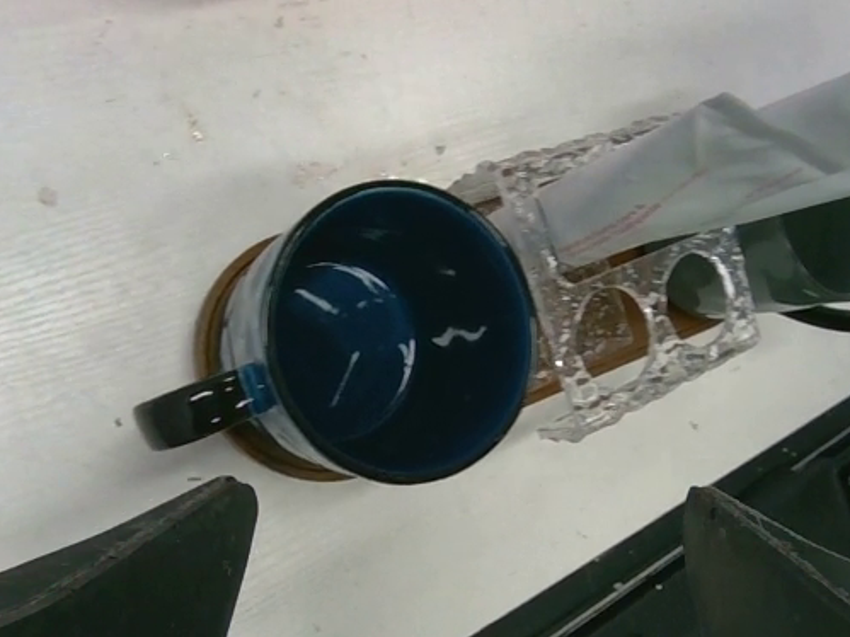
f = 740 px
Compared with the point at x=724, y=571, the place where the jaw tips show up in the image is higher.
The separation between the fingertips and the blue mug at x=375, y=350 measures 157 millimetres.
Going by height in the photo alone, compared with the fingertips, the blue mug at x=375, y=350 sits higher.
